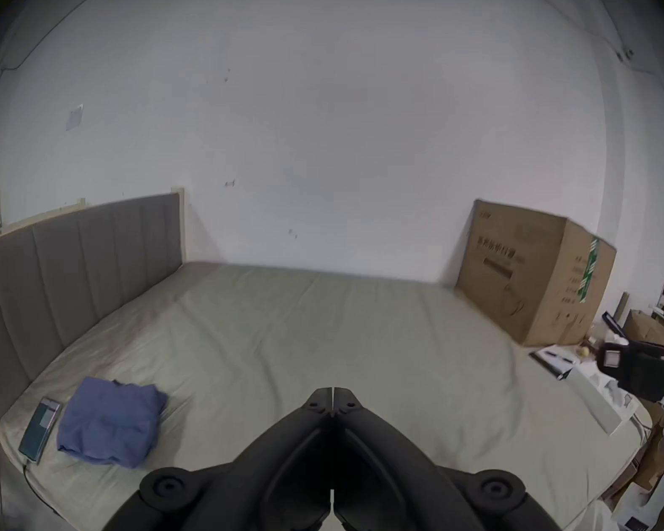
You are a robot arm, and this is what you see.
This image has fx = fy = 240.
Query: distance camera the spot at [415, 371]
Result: It's 20.8in away.
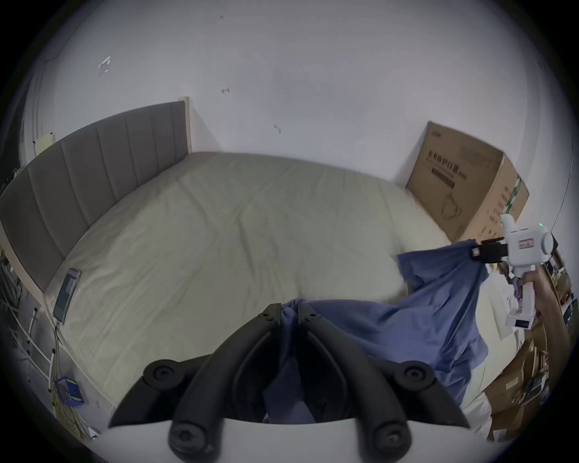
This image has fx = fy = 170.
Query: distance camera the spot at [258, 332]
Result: It's 2.9in away.
